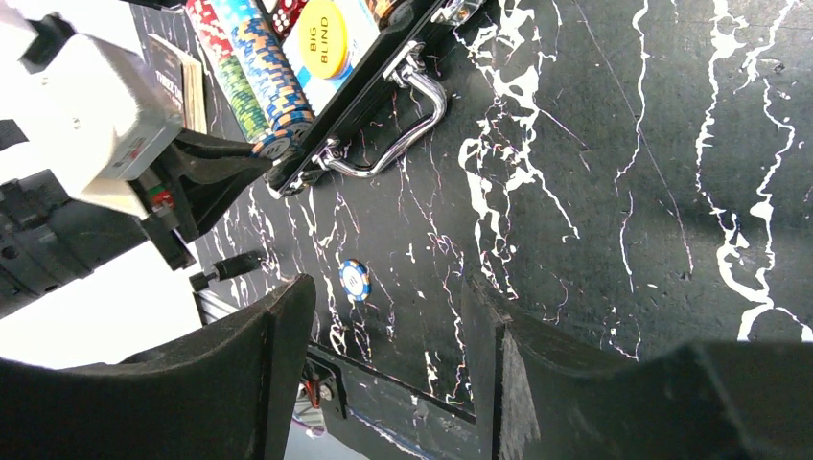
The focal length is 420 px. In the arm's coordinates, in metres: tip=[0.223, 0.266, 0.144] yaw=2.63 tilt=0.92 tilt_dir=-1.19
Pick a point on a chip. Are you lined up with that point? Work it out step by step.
Chip: pixel (354, 275)
Where the gripper would land if lowered straight down: (553, 208)
Offset right in the picture ≈ -0.180 m
Offset up in the picture ≈ -0.101 m
Picture right, in the arm's axes = (cos(yaw), sin(yaw)) = (cos(2.63), sin(2.63)) = (-0.872, 0.490)
Picture up, in the arm's axes = (-sin(yaw), cos(yaw)) = (-0.490, -0.872)
Move = offset right * picture right + offset up * picture up = -0.180 * (-0.872, 0.490) + (-0.101) * (-0.490, -0.872) = (0.206, 0.000) m
New position = tip + move = (0.223, 0.266) + (0.206, 0.000) = (0.429, 0.266) m
Distance to move = sqrt(0.206^2 + 0.000^2) = 0.206 m
Lined up (within 0.02 m)? 0.206 >= 0.02, so no
